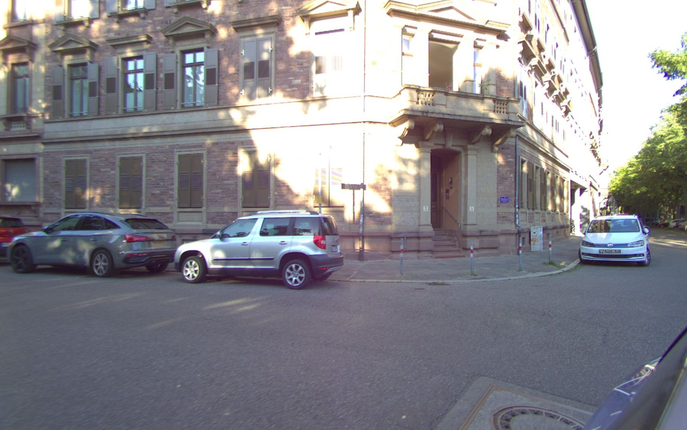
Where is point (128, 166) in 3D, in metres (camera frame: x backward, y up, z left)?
(-14.40, 1.89, 8.73)

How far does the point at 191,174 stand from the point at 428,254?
368 inches

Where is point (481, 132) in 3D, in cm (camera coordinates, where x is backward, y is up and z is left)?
(-1278, 280, -491)

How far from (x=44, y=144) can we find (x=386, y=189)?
14.9m

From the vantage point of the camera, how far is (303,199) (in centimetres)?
1271

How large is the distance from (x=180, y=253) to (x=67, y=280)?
102 inches

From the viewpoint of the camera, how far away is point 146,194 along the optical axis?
1425 centimetres

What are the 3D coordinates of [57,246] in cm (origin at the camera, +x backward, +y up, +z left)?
(-914, -77, 739)

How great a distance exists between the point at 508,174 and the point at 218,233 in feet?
36.3

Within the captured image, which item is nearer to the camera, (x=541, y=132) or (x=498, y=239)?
(x=498, y=239)

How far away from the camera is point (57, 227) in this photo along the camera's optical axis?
9314 millimetres

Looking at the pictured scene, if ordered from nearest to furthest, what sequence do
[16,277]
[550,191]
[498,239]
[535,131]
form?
[16,277] → [498,239] → [535,131] → [550,191]

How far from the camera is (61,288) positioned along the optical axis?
23.3 ft

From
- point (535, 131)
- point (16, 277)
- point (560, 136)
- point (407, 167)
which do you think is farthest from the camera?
point (560, 136)

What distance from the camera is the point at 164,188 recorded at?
14.0 meters

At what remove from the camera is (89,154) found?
14.9 m

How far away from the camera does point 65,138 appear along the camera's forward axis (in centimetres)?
1499

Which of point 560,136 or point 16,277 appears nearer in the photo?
point 16,277

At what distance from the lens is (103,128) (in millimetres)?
14752

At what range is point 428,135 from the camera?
40.8 ft

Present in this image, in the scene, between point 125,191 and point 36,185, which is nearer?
point 125,191

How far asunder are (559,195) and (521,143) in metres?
9.45

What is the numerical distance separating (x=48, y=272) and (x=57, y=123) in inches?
358
